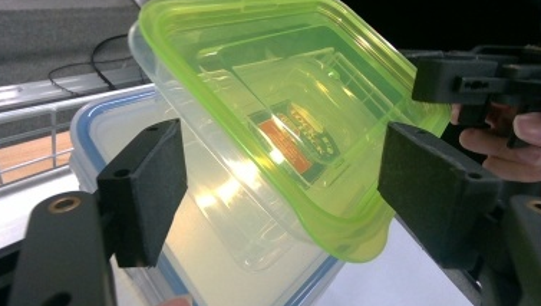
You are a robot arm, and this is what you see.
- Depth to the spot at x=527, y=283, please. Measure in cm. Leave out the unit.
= 5.6
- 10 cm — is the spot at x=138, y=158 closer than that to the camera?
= yes
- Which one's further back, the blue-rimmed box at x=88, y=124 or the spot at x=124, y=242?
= blue-rimmed box at x=88, y=124
